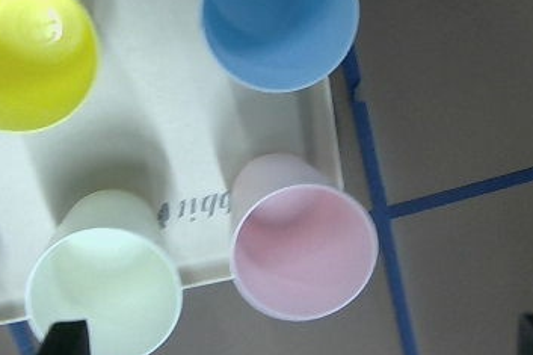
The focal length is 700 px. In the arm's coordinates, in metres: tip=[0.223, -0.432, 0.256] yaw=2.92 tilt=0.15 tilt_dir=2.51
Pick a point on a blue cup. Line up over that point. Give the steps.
Blue cup: at (280, 2)
Spot straight below the gripper: (207, 103)
Gap right in the image ≈ 0.040 m
Gap up in the image ≈ 0.060 m
Image right, in the arm's axes = (cos(yaw), sin(yaw)) = (cos(2.92), sin(2.92)) = (-0.976, 0.220)
Image up, in the arm's axes = (-sin(yaw), cos(yaw)) = (-0.220, -0.976)
Move = gap right × image right + gap up × image up = 0.040 × (-0.976, 0.220) + 0.060 × (-0.220, -0.976) = (-0.052, -0.050) m
New position = tip + move = (0.223, -0.432) + (-0.052, -0.050) = (0.171, -0.482) m
Length of the move = √((-0.052)² + (-0.050)²) = 0.072 m
Lined up to begin with (within 0.02 m)? 0.072 ≥ 0.02, so no
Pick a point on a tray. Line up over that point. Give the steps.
Tray: at (166, 127)
Spot straight below the gripper: (207, 103)
Gap right in the image ≈ -0.025 m
Gap up in the image ≈ -0.014 m
Image right, in the arm's axes = (cos(yaw), sin(yaw)) = (cos(2.92), sin(2.92)) = (-0.976, 0.220)
Image up, in the arm's axes = (-sin(yaw), cos(yaw)) = (-0.220, -0.976)
Move = gap right × image right + gap up × image up = -0.025 × (-0.976, 0.220) + (-0.014) × (-0.220, -0.976) = (0.027, 0.008) m
New position = tip + move = (0.223, -0.432) + (0.027, 0.008) = (0.250, -0.424) m
Length of the move = √(0.027² + 0.008²) = 0.028 m
Lined up to begin with (within 0.02 m)? 0.028 ≥ 0.02, so no
